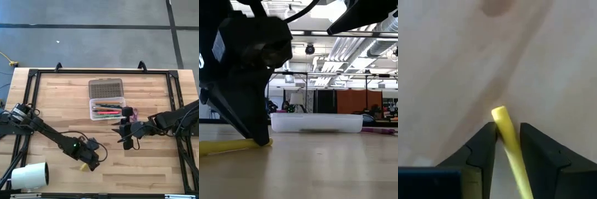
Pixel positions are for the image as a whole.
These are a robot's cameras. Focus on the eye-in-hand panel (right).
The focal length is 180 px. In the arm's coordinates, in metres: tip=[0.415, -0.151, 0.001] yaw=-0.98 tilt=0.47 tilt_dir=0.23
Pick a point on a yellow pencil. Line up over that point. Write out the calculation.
Yellow pencil: pixel (503, 119)
Spot straight below the gripper: (510, 132)
Gap right in the picture ~ -0.007 m
Gap up in the picture ~ 0.008 m
Picture right, in the arm's axes = (cos(yaw), sin(yaw)) = (cos(-0.98), sin(-0.98)) = (0.557, -0.830)
Picture up, in the arm's axes = (-sin(yaw), cos(yaw)) = (0.830, 0.557)
Move = gap right * picture right + gap up * picture up = -0.007 * (0.557, -0.830) + 0.008 * (0.830, 0.557) = (0.003, 0.010) m
Target = tip + move = (0.415, -0.151) + (0.003, 0.010) = (0.418, -0.141) m
Length of the move = sqrt(0.003**2 + 0.010**2) = 0.010 m
Lined up before the move (within 0.02 m)? 0.010 < 0.02, so yes
